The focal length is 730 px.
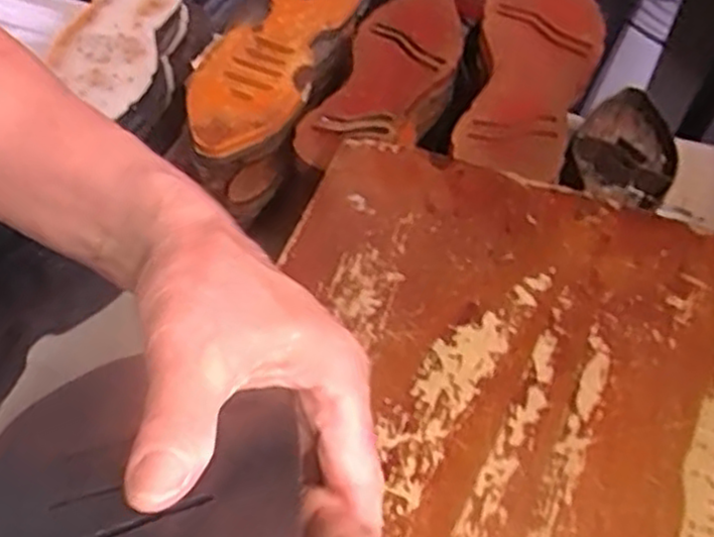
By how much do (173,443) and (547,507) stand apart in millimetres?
252

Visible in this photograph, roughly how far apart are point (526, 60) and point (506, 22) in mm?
55

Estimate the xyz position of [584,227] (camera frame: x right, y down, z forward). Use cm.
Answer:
(15.0, -2.5, 50.3)

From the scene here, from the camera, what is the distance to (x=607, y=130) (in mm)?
795

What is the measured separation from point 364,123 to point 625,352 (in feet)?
0.992

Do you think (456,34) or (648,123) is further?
(648,123)

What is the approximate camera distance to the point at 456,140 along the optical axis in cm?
62.6

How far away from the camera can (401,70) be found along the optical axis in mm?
701

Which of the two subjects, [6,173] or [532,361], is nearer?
[6,173]

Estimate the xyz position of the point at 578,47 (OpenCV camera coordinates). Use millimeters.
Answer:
(204, -202, 724)

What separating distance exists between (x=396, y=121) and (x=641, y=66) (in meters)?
0.716

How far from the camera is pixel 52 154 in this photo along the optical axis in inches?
11.79

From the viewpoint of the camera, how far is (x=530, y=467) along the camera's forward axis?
399 mm

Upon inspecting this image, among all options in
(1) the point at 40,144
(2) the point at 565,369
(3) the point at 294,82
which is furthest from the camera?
(3) the point at 294,82

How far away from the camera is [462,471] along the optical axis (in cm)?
39.8

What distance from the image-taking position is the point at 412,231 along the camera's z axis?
1.625 ft

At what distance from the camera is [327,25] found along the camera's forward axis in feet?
2.446

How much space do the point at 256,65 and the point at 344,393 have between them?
513 millimetres

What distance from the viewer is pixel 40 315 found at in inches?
24.45

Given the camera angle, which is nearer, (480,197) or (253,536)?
(253,536)

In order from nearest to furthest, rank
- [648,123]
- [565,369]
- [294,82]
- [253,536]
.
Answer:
[253,536], [565,369], [294,82], [648,123]

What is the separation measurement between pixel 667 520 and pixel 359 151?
308 mm

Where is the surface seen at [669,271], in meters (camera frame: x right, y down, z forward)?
(0.197, 0.003, 0.481)
